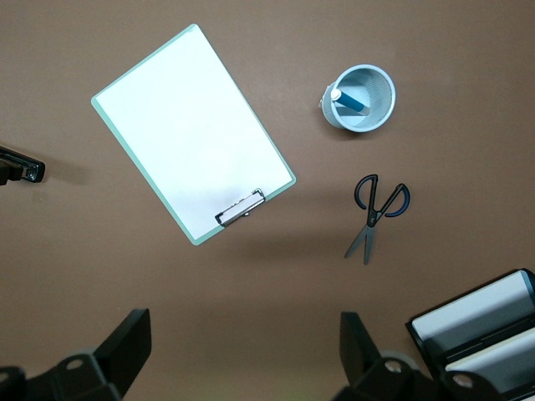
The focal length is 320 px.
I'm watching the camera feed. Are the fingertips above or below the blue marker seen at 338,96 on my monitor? below
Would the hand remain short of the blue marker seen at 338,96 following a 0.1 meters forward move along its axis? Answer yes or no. yes
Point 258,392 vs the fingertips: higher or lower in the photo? lower
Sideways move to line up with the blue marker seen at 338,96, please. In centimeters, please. right 10.9 centimeters
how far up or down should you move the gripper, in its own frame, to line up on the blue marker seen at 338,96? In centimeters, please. up 17.1 centimeters
